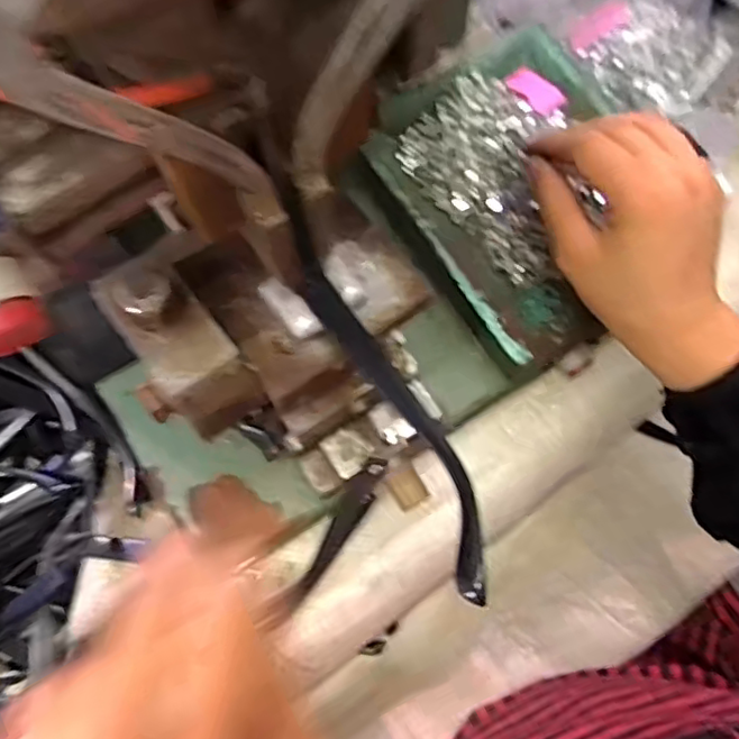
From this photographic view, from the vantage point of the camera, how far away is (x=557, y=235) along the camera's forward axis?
373 millimetres

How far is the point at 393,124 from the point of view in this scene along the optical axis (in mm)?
451

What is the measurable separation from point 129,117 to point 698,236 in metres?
0.307

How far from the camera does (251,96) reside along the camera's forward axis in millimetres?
165

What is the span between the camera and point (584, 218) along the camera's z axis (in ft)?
1.187

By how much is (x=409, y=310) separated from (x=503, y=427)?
21.1 cm

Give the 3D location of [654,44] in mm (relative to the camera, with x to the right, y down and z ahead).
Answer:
(217, -248, 520)

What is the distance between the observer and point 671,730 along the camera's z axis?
0.957 ft

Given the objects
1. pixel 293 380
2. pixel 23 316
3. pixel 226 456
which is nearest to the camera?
pixel 23 316

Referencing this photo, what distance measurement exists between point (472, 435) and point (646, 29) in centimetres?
34.3

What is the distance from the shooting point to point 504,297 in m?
0.417

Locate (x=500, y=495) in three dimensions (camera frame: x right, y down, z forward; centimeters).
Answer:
(8.6, 8.4, 45.0)

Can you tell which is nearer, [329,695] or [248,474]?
[248,474]

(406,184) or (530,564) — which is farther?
(530,564)

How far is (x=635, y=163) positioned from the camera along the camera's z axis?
351 millimetres

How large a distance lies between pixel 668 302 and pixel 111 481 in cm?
34.8

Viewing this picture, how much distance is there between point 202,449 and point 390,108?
0.832 feet

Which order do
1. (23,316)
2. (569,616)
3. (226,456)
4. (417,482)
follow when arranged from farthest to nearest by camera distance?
(569,616), (226,456), (417,482), (23,316)

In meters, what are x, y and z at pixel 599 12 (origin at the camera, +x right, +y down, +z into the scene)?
(0.182, -0.283, 0.540)

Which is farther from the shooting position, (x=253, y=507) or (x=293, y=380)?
(x=253, y=507)

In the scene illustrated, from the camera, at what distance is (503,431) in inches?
18.29

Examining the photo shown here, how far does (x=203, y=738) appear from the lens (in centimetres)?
18.0

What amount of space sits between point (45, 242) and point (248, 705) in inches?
5.59
